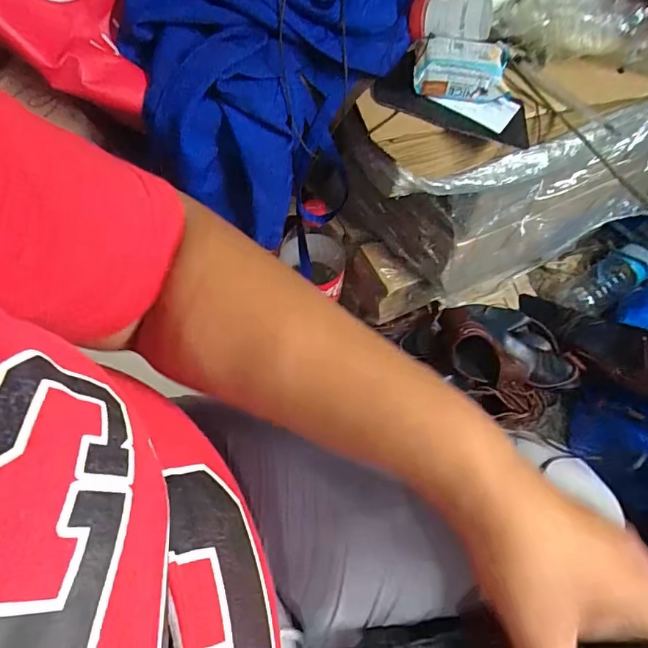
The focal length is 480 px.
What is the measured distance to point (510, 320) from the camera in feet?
2.567

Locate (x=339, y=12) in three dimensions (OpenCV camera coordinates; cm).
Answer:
(1.3, -26.8, 41.0)

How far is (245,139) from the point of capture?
42.5 centimetres

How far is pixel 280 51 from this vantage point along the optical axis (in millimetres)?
417

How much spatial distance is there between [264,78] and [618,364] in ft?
2.218

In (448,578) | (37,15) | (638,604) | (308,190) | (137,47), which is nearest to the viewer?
(638,604)

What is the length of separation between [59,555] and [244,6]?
1.314ft

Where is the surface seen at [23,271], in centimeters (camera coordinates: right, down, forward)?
(-10.7, -1.9, 16.9)

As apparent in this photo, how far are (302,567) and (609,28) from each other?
55.9 cm

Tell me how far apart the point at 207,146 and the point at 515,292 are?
0.665 m

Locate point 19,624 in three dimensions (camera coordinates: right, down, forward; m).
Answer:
(-0.069, 0.068, 0.108)

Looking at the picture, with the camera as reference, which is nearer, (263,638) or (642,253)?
(263,638)

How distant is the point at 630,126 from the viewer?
49.8 cm

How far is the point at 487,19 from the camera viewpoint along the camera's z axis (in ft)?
1.389

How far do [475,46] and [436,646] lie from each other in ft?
1.542

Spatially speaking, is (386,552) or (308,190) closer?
(386,552)

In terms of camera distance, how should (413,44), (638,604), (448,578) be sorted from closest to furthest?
(638,604) → (448,578) → (413,44)

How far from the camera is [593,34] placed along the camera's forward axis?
47.0cm

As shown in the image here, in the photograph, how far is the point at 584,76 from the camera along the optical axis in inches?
19.08

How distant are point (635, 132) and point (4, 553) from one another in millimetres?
620

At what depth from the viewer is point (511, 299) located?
0.902 m

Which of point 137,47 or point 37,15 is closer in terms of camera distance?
point 37,15

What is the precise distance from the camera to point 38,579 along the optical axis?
4.49 inches
